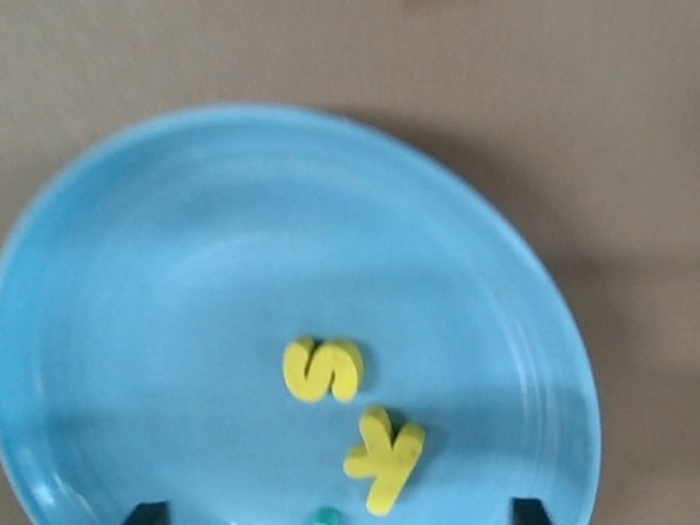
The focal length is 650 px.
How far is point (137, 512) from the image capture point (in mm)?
148

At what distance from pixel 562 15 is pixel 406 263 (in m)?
0.081

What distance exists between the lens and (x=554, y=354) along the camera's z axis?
0.592ft

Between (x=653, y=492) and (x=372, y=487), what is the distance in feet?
0.297

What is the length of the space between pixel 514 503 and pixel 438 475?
68 millimetres

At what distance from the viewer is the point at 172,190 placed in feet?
0.665

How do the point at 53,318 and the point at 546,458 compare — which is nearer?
the point at 546,458

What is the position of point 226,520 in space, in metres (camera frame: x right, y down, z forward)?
(-0.045, 0.094, 0.237)

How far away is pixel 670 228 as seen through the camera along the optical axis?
181mm

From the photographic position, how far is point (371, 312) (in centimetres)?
20.3

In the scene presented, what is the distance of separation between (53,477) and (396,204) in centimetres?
15.7

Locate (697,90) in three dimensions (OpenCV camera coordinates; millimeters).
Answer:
(94, -46, 170)

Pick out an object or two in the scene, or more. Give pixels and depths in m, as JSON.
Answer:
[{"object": "blue plate", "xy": [143, 283], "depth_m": 0.218}]

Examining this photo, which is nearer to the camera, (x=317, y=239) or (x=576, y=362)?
(x=576, y=362)

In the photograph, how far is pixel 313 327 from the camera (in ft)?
0.686

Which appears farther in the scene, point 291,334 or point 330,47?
point 291,334

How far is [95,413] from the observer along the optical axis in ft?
0.771

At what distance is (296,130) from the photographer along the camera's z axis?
0.593 ft
